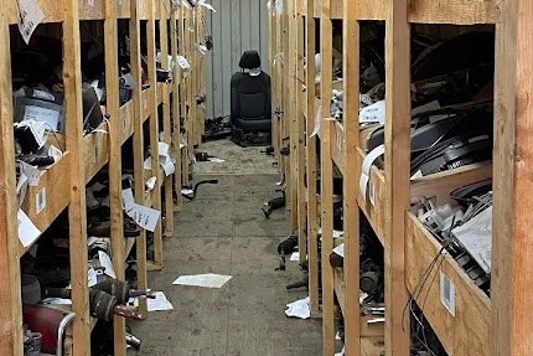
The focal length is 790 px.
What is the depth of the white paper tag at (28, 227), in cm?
210.2
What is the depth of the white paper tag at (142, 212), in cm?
390.5
